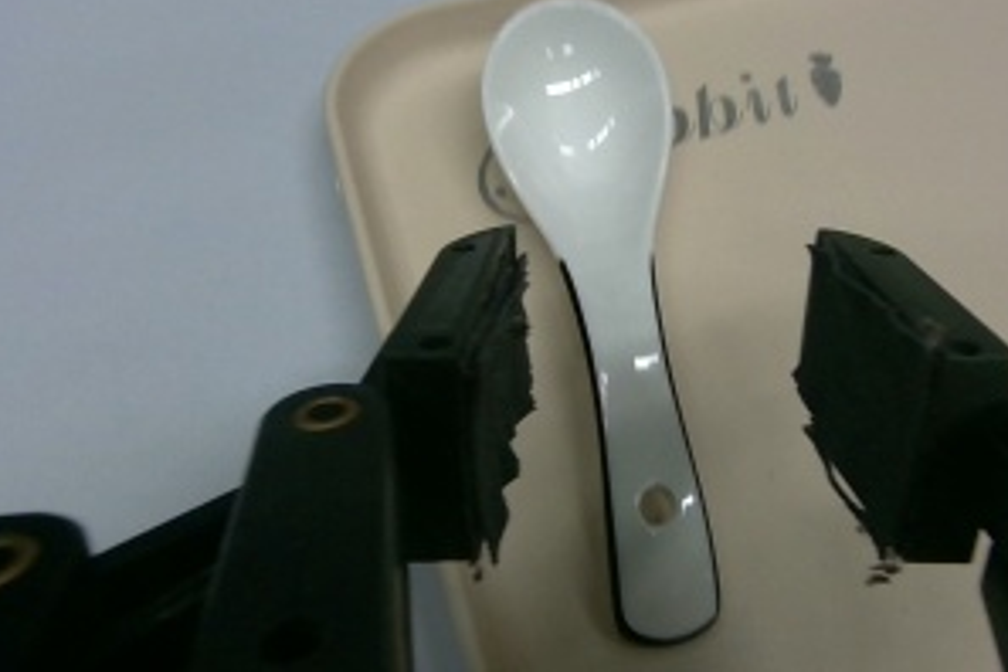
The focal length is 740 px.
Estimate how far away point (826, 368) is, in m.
0.094
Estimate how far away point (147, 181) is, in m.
0.171
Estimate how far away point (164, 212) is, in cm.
16.6
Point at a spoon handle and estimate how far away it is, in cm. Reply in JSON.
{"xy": [660, 537], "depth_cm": 12.8}
